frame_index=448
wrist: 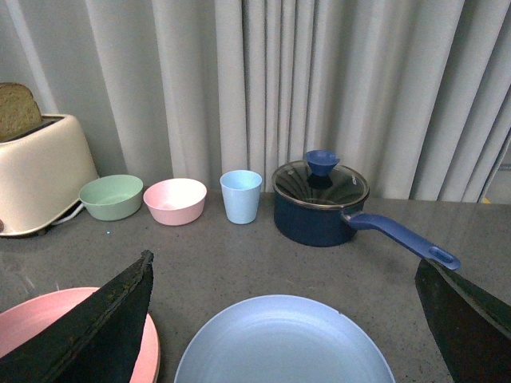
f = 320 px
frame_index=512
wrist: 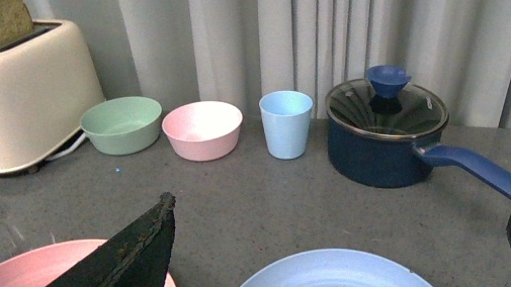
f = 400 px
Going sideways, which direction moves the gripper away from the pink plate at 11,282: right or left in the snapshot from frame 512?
right
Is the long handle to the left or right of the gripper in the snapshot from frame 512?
right
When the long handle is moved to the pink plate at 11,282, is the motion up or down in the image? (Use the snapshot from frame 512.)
down
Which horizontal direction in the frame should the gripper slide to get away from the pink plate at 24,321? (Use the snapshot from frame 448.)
right
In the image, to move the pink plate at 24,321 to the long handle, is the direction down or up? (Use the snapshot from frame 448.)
up
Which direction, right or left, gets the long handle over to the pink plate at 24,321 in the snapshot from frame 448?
left
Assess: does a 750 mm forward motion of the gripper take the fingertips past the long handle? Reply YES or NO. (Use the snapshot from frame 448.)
YES
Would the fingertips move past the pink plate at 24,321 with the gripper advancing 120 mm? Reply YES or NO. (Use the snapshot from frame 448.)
NO
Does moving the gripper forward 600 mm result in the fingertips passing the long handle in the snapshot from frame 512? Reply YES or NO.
YES
